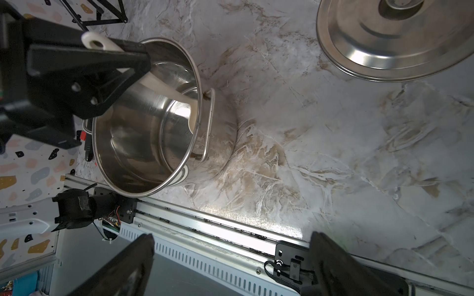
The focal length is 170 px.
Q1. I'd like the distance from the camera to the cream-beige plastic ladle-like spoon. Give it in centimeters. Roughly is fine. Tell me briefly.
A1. Close to 14 centimetres.

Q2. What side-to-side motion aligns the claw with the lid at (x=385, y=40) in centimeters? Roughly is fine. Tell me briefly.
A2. Around 26 centimetres right.

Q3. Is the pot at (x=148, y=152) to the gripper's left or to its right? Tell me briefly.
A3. Confirmed: left.

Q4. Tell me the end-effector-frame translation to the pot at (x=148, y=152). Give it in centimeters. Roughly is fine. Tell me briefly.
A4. Move 22 centimetres left, 11 centimetres down and 31 centimetres forward.

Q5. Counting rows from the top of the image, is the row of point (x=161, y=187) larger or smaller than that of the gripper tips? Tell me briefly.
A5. The row number is smaller for point (x=161, y=187).

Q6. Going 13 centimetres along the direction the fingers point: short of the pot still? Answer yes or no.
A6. Yes

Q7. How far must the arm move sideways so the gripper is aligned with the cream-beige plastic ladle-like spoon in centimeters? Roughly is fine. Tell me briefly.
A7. About 12 centimetres left, I think.

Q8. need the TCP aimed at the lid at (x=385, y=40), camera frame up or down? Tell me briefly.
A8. Go up to aim at the lid at (x=385, y=40).

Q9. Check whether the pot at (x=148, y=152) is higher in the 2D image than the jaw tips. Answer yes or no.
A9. Yes.

